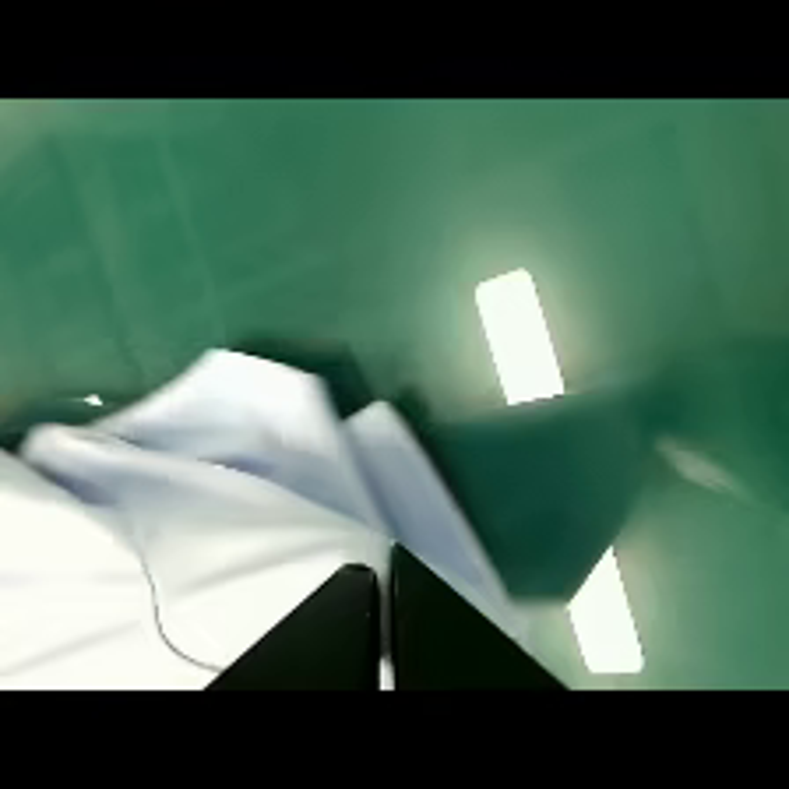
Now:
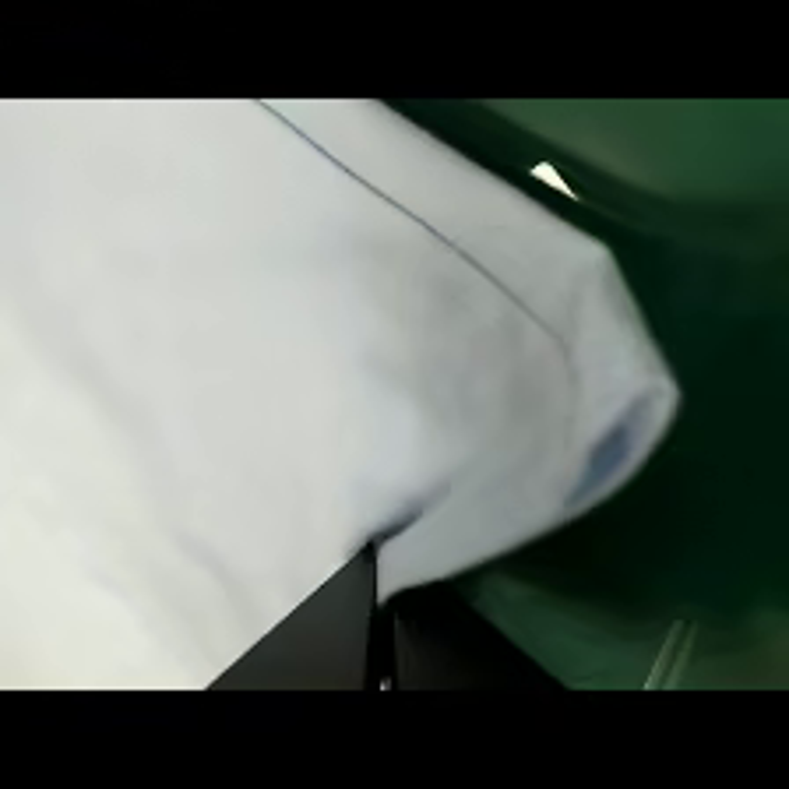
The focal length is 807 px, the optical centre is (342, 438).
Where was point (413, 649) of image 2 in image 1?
on the gripper
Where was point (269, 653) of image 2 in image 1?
on the gripper
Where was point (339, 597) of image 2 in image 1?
on the gripper
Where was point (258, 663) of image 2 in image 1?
on the gripper
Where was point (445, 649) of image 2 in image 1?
on the gripper
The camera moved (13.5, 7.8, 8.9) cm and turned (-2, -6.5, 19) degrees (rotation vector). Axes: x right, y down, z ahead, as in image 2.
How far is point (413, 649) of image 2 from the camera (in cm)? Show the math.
Same point in image 1: it moves with the camera, so can't triangulate
Estimated depth ≈ 12.1 cm
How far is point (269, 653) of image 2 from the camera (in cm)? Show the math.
Same point in image 1: it moves with the camera, so can't triangulate
Estimated depth ≈ 11.8 cm
